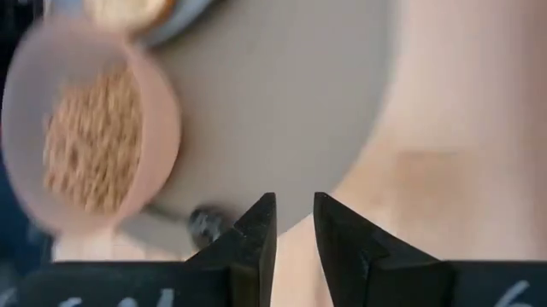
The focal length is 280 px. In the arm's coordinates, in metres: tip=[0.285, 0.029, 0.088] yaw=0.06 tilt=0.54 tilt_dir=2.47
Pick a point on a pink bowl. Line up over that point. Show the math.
Pink bowl: at (63, 52)
Spot straight below the gripper: (340, 180)
Gap right in the image ≈ -0.233 m
Gap up in the image ≈ 0.108 m
Image right, in the arm's axes = (cos(yaw), sin(yaw)) = (cos(0.06), sin(0.06)) = (0.998, 0.060)
Image up, in the arm's axes = (-sin(yaw), cos(yaw)) = (-0.060, 0.998)
Move = gap right × image right + gap up × image up = -0.233 × (0.998, 0.060) + 0.108 × (-0.060, 0.998) = (-0.239, 0.094) m
New position = tip + move = (0.285, 0.029) + (-0.239, 0.094) = (0.046, 0.123) m
Length of the move = √((-0.239)² + 0.094²) = 0.257 m
Already lined up (within 0.02 m)? 0.257 ≥ 0.02, so no
